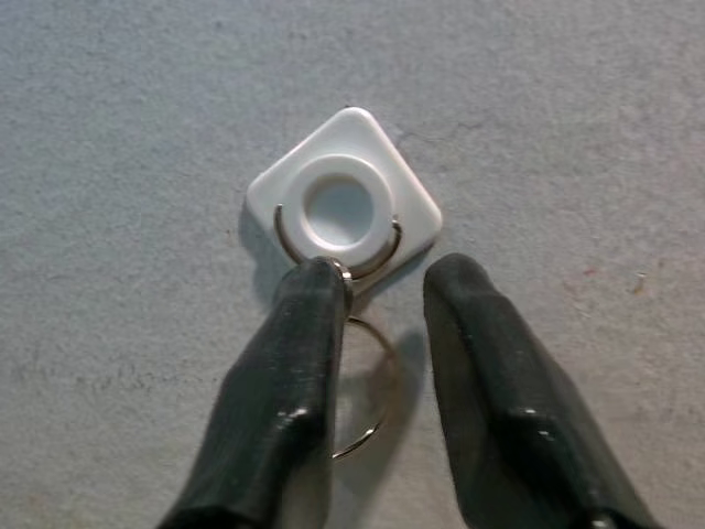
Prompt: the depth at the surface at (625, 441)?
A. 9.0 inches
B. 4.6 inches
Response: B.

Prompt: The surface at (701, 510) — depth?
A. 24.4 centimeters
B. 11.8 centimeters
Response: B.

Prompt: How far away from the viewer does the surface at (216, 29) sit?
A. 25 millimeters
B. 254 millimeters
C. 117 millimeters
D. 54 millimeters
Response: C.

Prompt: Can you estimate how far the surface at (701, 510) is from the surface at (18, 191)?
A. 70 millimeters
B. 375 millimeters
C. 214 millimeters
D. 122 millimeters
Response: C.

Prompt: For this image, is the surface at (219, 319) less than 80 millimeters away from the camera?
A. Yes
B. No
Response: B.

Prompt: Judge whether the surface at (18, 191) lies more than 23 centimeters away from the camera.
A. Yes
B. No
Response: B.

